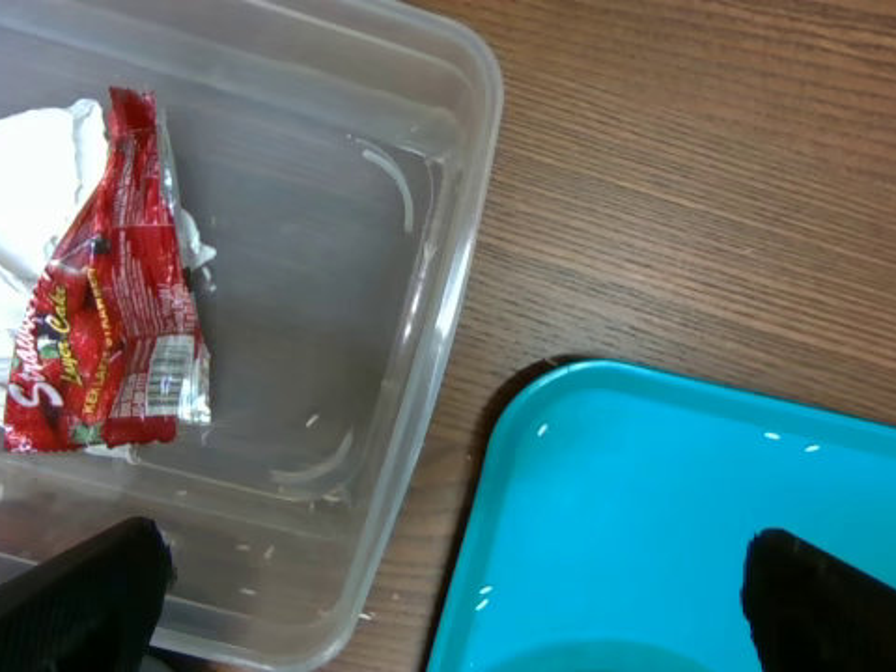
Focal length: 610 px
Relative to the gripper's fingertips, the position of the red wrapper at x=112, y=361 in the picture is higher.
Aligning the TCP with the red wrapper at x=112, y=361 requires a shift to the left.
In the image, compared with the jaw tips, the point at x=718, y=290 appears higher.
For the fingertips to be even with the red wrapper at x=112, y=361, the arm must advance 12.7 cm.
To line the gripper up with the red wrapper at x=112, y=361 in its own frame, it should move 12.8 cm left and 3.5 cm down.
